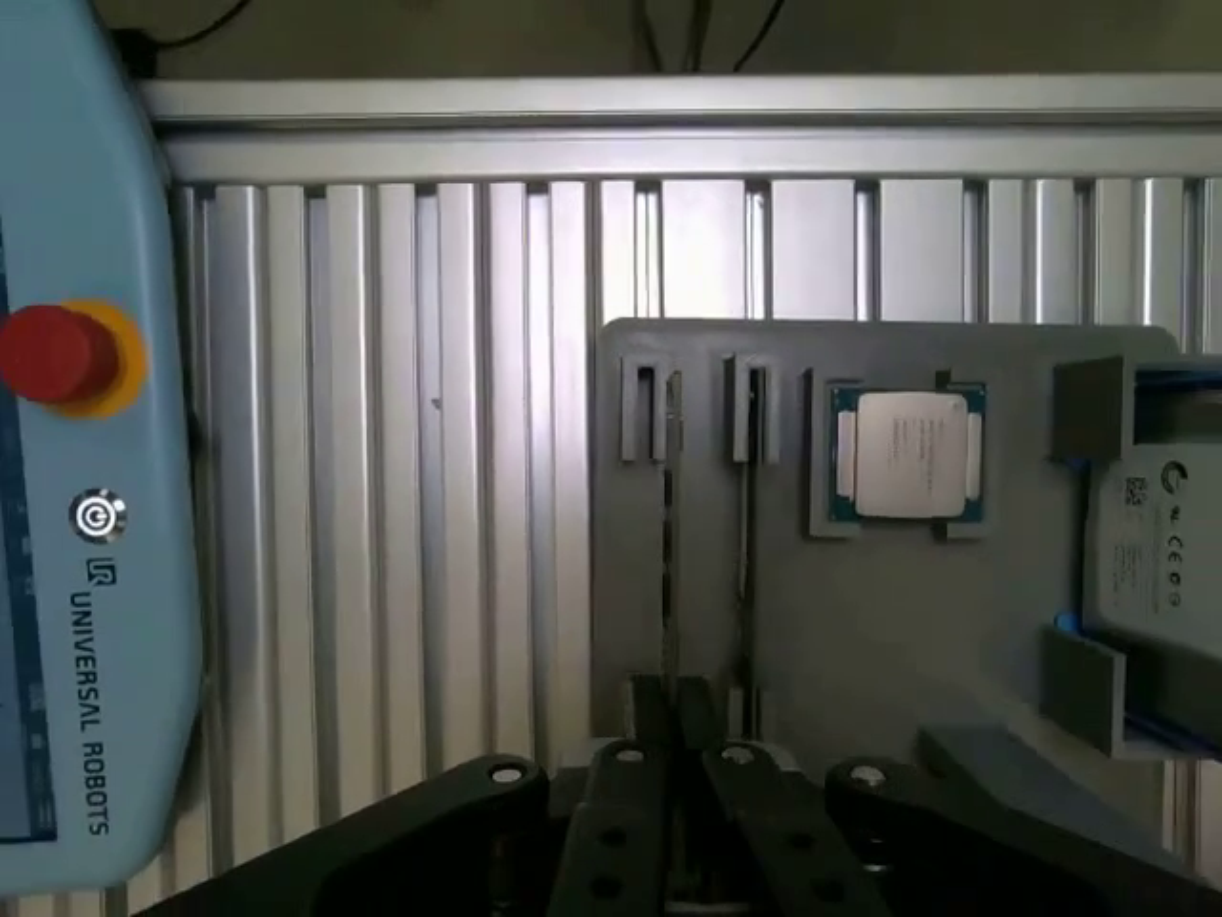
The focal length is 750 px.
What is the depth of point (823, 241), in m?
0.27
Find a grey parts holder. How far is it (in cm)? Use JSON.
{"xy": [875, 635], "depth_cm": 26.7}
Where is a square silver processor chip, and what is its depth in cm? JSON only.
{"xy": [909, 447], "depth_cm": 25.1}
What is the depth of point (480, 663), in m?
0.27
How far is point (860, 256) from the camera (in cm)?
27.4
